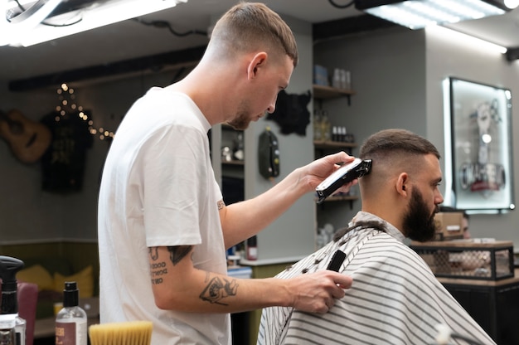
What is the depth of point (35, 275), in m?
5.094
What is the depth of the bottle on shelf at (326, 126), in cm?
627.0
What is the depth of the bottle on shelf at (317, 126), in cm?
619.9
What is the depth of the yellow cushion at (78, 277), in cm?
533.6
